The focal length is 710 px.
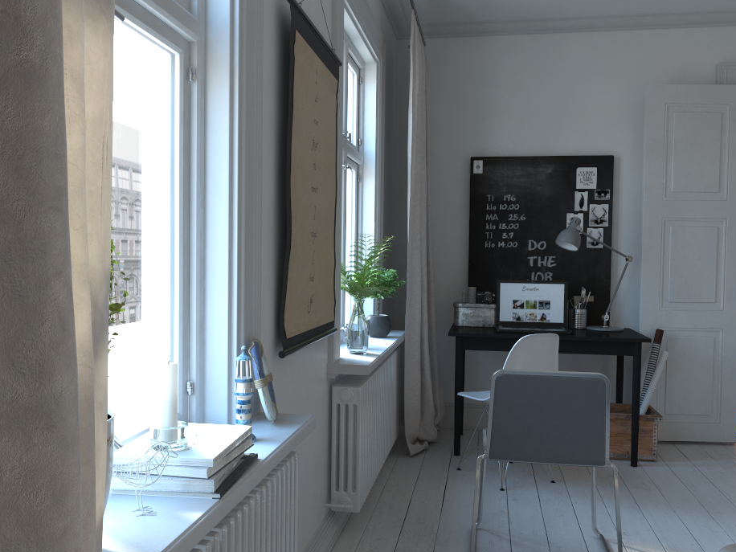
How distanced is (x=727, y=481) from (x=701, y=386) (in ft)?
2.94

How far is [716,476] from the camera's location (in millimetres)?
4000

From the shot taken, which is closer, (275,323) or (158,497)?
(158,497)

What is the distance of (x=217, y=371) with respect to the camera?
6.14 ft

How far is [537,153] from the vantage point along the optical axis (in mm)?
4938

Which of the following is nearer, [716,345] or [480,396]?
[480,396]

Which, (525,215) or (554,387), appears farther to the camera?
(525,215)

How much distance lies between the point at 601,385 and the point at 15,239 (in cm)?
234

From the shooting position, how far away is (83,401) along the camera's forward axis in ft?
2.30

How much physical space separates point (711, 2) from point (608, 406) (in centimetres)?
315

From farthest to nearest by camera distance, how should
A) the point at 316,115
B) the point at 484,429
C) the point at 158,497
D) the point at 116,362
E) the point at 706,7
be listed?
the point at 706,7 → the point at 484,429 → the point at 316,115 → the point at 116,362 → the point at 158,497

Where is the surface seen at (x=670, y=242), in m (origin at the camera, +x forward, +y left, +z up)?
(4.67, -1.97, 0.22)

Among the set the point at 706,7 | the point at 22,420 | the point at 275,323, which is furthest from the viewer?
the point at 706,7

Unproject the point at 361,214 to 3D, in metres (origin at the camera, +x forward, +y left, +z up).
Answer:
(4.22, 0.04, 0.37)

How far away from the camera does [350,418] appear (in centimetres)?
304

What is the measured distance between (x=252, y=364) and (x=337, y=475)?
141 cm

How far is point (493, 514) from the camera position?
3.35 metres

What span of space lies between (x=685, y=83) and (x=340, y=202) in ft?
9.58

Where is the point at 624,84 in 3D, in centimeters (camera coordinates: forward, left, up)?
(483, -173, 129)

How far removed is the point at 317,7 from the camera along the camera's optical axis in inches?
109

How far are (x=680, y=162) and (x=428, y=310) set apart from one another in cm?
189

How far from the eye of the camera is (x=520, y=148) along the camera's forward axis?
16.3 feet

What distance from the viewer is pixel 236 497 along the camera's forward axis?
4.56ft
